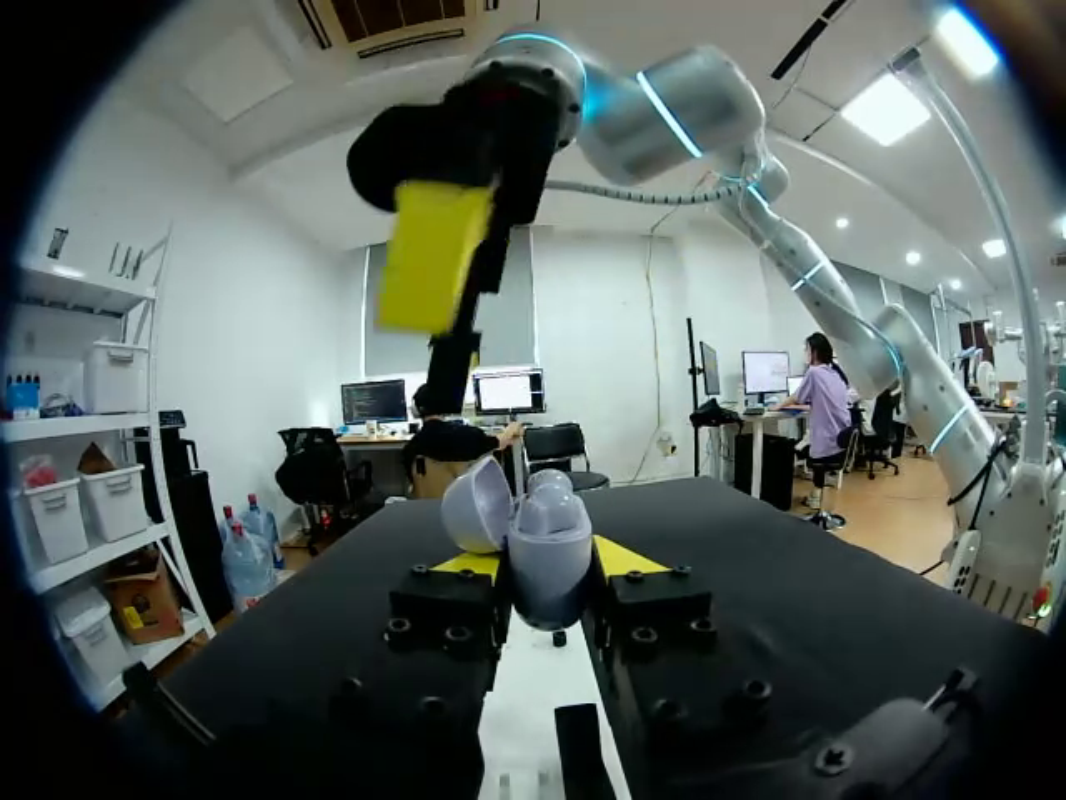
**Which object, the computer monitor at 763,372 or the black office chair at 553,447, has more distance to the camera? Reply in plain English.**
That would be the computer monitor.

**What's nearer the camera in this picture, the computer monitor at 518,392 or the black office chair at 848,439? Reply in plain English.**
Should be the black office chair.

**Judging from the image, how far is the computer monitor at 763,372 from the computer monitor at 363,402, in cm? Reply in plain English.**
It's about 324.7 cm.

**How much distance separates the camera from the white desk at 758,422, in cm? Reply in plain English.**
It's about 214.3 cm away.

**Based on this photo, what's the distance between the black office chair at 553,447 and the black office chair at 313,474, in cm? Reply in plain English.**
Straight line: 139.7 cm.

